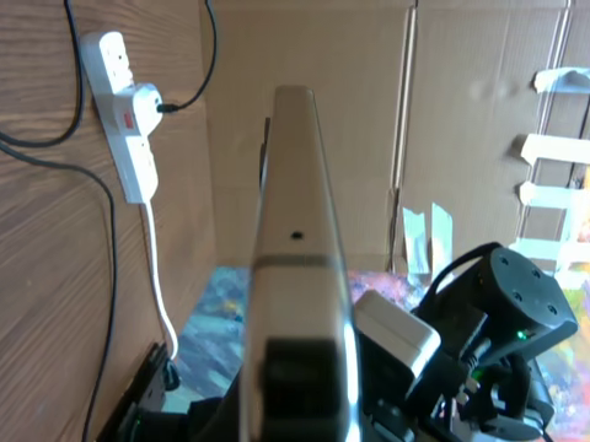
* **viewer distance to the spot at pixel (x=520, y=280) (centimeters):** 24.2
* **depth order the spot at pixel (x=100, y=298) vs the spot at pixel (x=515, y=253) - farther:** spot at pixel (x=100, y=298)
* **more distant: the spot at pixel (x=532, y=215) or the spot at pixel (x=465, y=20):** spot at pixel (x=532, y=215)
* **depth at the spot at pixel (x=333, y=102) (centimeters):** 87.1
* **d(the spot at pixel (x=465, y=20), the spot at pixel (x=100, y=298)) (centimeters):** 82.7
* **point-to-point distance the spot at pixel (x=520, y=280)–the spot at pixel (x=333, y=102) (centimeters):** 69.7
